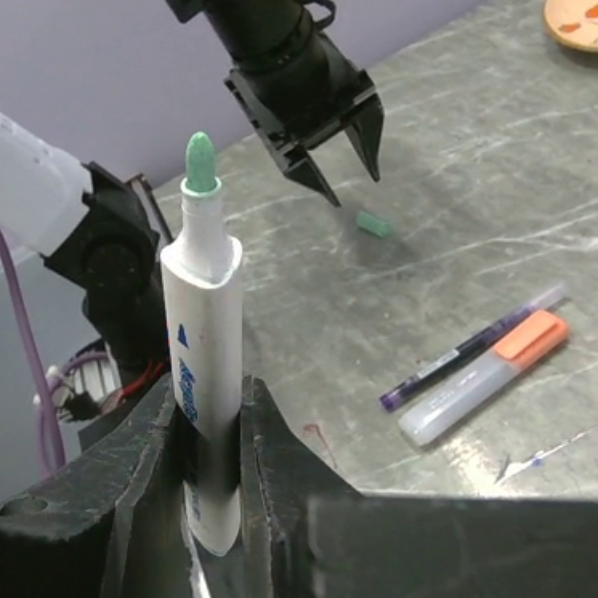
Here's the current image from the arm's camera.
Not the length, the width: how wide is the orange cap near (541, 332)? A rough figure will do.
About 2 cm, judging by the image.
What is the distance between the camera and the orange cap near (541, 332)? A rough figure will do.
About 38 cm from the camera.
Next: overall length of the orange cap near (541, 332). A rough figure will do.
That's around 4 cm.
